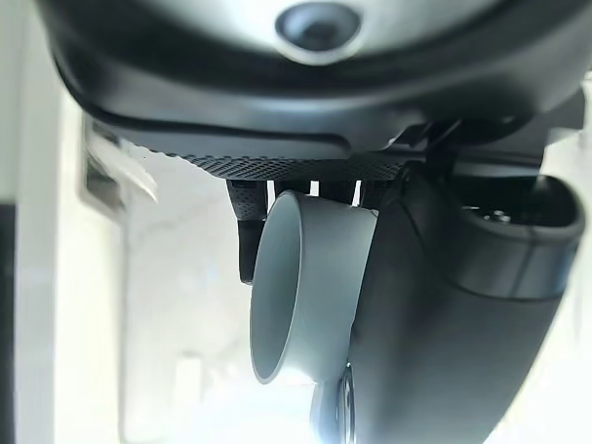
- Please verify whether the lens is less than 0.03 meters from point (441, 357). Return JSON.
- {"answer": false}
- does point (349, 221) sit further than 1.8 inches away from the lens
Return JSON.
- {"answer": true}
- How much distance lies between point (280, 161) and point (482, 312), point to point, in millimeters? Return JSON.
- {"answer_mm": 67}
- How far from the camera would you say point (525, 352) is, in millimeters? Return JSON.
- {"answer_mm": 55}
